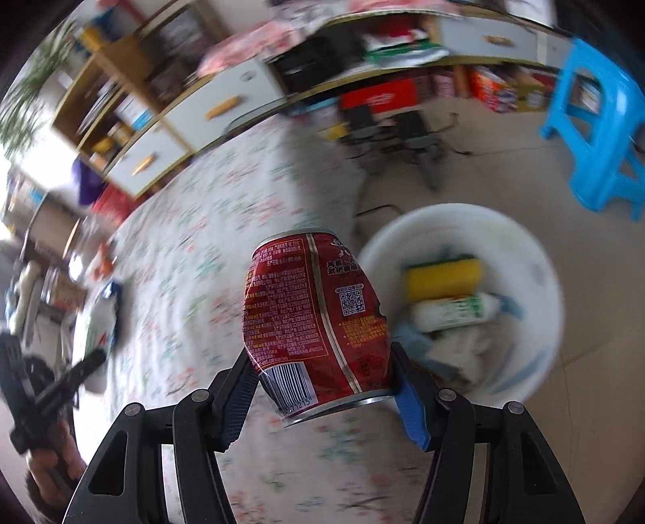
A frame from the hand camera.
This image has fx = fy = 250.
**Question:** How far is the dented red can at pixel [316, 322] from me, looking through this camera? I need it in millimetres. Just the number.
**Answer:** 103

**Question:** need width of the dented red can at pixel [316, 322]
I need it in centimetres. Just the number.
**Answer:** 6.3

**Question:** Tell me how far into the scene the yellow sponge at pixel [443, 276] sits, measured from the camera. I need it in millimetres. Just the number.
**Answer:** 249

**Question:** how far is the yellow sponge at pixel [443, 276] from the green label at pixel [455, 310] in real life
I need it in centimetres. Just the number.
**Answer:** 4.3

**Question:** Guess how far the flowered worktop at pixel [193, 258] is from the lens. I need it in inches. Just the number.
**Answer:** 11.1

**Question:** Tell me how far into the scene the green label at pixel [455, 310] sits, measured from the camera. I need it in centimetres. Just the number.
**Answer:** 25.0

